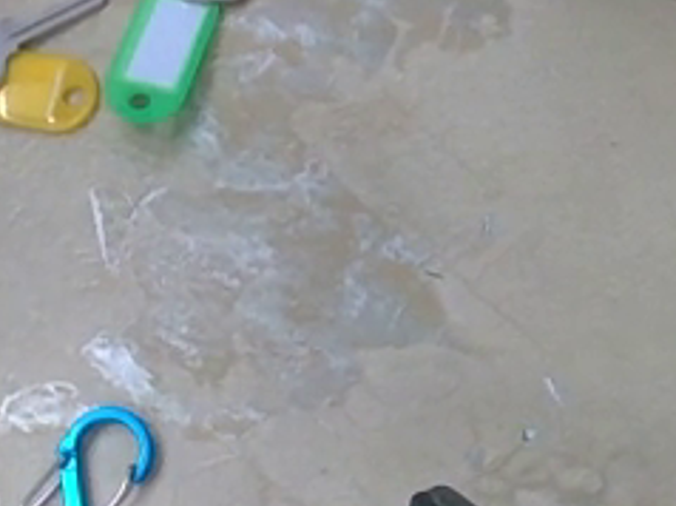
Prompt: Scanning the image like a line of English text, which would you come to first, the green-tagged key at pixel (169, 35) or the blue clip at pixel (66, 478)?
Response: The blue clip.

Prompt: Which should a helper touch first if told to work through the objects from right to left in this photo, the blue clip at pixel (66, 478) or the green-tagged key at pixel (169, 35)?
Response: The green-tagged key.

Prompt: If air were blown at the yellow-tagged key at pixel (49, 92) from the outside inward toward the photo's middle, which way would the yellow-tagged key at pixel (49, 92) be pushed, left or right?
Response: Right.

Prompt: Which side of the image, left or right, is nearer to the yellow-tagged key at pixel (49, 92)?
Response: Left.

